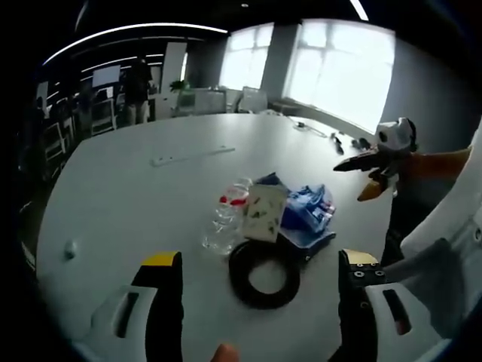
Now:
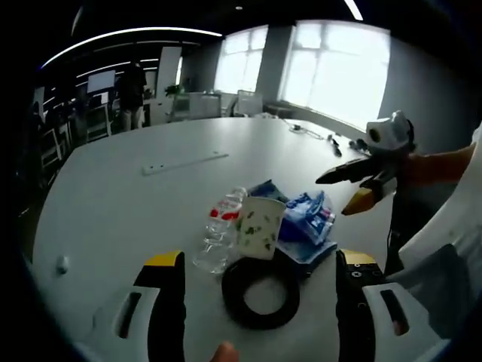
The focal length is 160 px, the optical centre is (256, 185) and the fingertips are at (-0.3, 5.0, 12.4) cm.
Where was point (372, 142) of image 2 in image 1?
[380, 141]
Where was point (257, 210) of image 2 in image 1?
[263, 196]
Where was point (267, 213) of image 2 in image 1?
[272, 199]
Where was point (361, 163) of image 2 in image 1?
[369, 156]
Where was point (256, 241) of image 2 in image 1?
[261, 225]
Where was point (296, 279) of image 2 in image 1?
[296, 263]
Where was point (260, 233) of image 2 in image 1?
[265, 217]
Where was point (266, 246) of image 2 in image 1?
[270, 229]
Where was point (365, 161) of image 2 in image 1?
[374, 154]
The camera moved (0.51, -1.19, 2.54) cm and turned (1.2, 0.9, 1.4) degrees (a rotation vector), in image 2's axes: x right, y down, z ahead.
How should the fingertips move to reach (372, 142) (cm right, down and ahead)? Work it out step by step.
In image 1: (380, 141)
Lens distortion: too large to triangulate
Depth ≈ 21.1 cm
Right of the camera ≈ 19.5 cm
Down from the camera ≈ -7.4 cm
Offset = (right, down, depth) - fingertips = (19.5, -7.4, 21.1) - (-0.3, 5.0, 12.4) = (19.8, -12.4, 8.7) cm
Between the fingers? no
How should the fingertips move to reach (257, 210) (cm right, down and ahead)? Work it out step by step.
In image 1: (263, 196)
Lens distortion: small
Corrected for the turn = (263, 196) rotated by (-1.2, -0.9, -1.4) degrees = (261, 199)
Parallax in y = 199 - 210 = -11 px
Pixels from centre = 199 - 185 = 14 px
Depth = (focal length × move down - pixels from centre × move ahead) / parallax = (160 × (-1.19) - 14 × 2.54) / (-11) = (-190.4 - 35.56) / (-11) = -225.96 / (-11) = 20.5 cm
Right of the camera = (x - centre x) × depth / focal length = (257 - 256) × 20.5 / 160 = 0.1 cm
Down from the camera = (y - centre y) × depth / focal length = (210 - 185) × 20.5 / 160 = 3.2 cm
Offset = (right, down, depth) - fingertips = (0.1, 3.2, 20.5) - (-0.3, 5.0, 12.4) = (0.4, -1.8, 8.1) cm
Between the fingers? no
